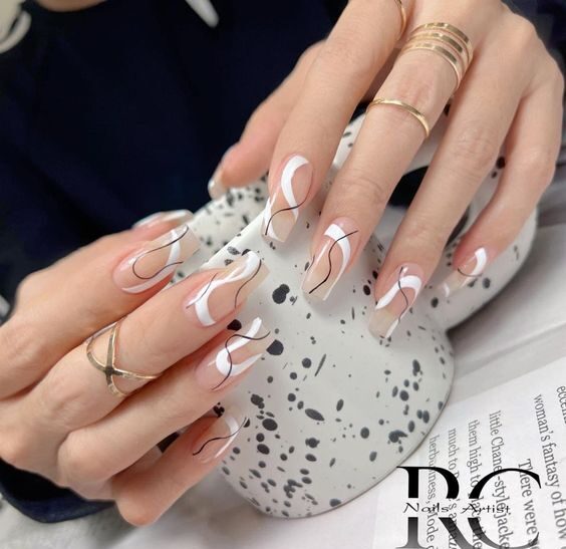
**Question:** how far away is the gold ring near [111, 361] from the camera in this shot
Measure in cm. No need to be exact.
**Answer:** 23

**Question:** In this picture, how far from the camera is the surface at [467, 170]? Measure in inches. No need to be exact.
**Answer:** 10

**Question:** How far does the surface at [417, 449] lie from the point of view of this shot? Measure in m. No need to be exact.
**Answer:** 0.26

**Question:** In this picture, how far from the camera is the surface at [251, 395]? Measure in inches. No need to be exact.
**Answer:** 9

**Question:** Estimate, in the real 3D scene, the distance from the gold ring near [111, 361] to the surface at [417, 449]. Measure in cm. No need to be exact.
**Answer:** 9

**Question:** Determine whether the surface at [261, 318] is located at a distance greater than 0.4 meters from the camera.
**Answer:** no

